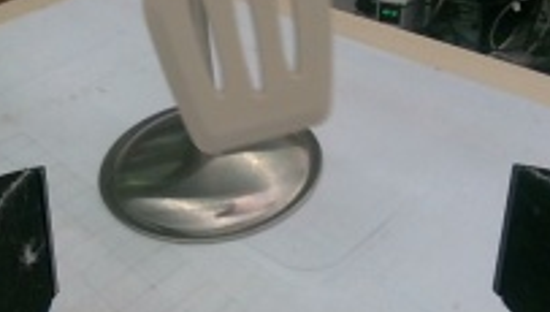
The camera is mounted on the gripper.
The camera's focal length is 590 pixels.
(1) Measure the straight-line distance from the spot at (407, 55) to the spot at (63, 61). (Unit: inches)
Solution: approx 11.8 inches
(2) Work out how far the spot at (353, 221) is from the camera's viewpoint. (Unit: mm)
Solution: 346 millimeters or so.
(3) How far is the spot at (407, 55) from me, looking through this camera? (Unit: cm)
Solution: About 50.0 centimeters.
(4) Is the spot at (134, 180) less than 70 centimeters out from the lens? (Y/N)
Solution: Y
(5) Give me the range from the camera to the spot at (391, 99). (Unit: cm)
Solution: It's 44.4 centimeters away.
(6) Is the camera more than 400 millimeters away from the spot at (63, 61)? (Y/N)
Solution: Y
